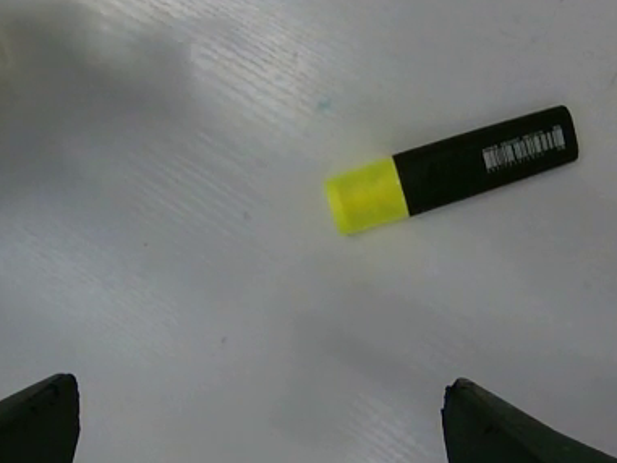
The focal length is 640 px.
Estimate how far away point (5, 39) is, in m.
0.294
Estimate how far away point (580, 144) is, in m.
0.267
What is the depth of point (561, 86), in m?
0.263
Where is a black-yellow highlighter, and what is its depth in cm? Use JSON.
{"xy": [436, 175], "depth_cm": 26.6}
